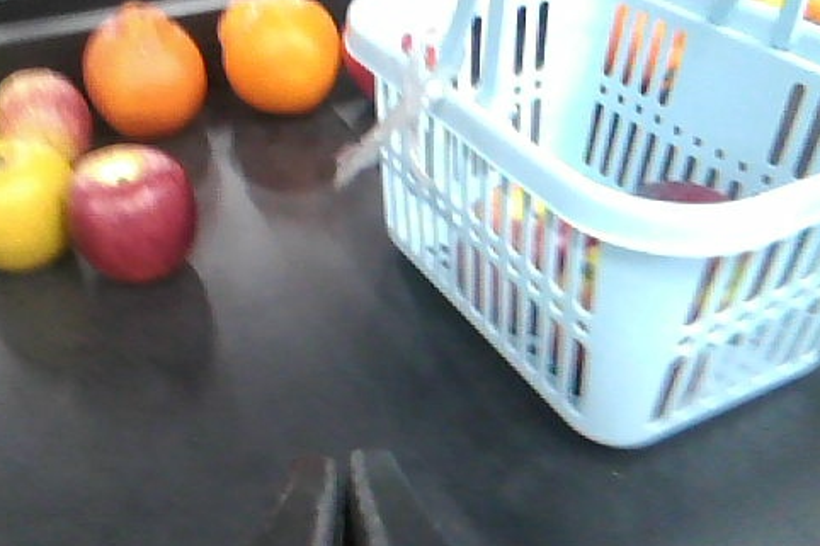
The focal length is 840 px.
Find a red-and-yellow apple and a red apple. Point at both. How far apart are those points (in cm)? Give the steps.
Red-and-yellow apple: at (4, 187), depth ≈ 50.2 cm
Red apple: at (131, 213), depth ≈ 49.0 cm
Difference across the image ≈ 8.0 cm
Depth difference = 50.2 - 49.0 = 1.2 cm
Distance = √(difference across the image² + depth difference²) = √(8.0² + 1.2²) = 8.1 cm
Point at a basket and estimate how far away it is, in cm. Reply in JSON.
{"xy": [582, 77], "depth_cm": 55.0}
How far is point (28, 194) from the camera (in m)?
0.505
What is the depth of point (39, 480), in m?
0.409
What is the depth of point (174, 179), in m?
0.506
